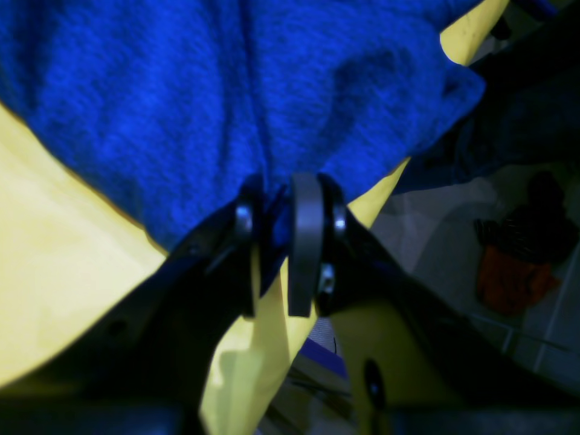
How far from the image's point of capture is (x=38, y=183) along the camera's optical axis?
11.9 cm

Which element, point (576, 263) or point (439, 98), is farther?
point (576, 263)

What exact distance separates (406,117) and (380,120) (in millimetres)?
11

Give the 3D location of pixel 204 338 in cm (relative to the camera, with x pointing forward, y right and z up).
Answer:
(8.5, -2.2, -3.1)

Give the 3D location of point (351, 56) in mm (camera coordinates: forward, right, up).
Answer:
(130, 24, 63)

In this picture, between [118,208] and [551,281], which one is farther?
[551,281]

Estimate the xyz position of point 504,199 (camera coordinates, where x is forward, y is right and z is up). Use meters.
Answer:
(1.632, 1.072, 0.089)

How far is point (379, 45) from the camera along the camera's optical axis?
0.435 feet

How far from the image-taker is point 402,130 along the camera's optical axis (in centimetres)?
14.4

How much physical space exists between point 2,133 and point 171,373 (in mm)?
109

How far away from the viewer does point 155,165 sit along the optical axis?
12.4 centimetres

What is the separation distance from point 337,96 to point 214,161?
56 millimetres

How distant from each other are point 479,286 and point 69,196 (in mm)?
1725

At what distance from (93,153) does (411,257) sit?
1.357m

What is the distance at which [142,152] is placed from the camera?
0.122 m

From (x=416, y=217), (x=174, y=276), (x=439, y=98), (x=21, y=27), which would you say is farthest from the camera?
(x=416, y=217)

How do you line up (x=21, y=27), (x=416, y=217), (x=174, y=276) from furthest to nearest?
(x=416, y=217)
(x=21, y=27)
(x=174, y=276)

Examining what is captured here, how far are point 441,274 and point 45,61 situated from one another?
1535mm

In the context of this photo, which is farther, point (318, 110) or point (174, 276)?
point (318, 110)

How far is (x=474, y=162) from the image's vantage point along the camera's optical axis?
0.715m

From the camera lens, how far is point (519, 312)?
164.1 cm

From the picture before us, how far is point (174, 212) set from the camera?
12.9cm

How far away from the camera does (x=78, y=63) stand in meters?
0.114
